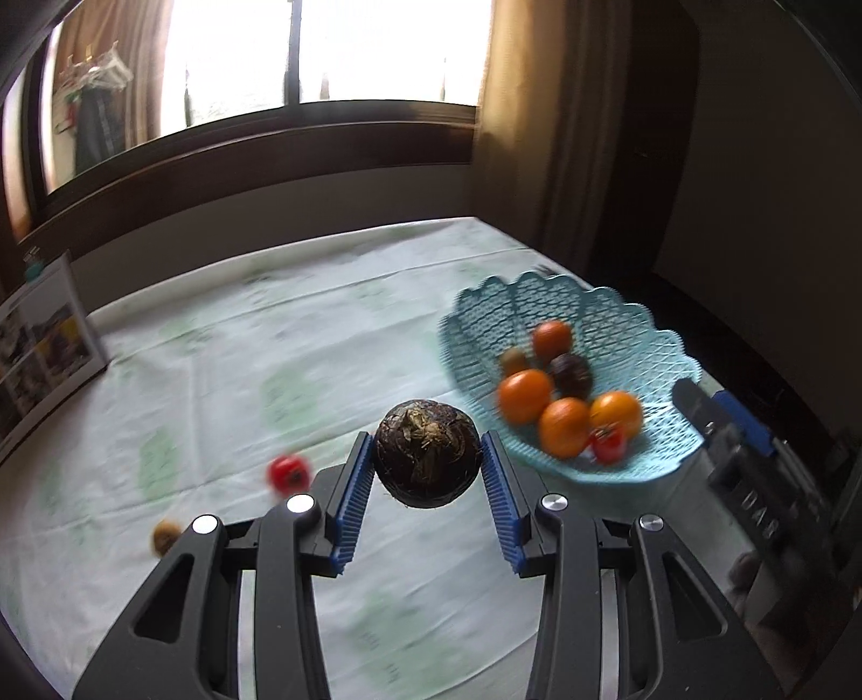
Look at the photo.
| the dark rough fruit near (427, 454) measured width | 0.037 m. |
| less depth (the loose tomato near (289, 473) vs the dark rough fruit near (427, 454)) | The dark rough fruit. |
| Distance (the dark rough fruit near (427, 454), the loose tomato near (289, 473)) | 0.110 m. |
